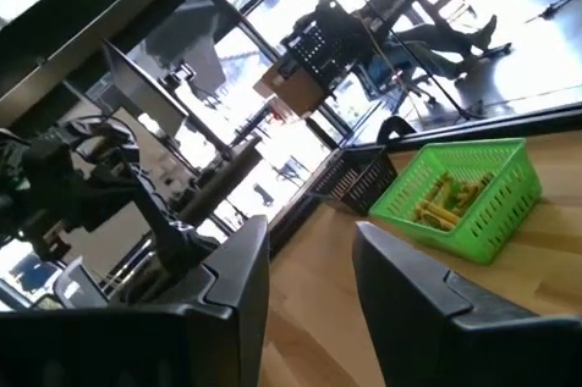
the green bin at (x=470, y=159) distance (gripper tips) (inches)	14.2
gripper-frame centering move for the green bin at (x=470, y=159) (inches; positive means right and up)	[7.3, -3.2]
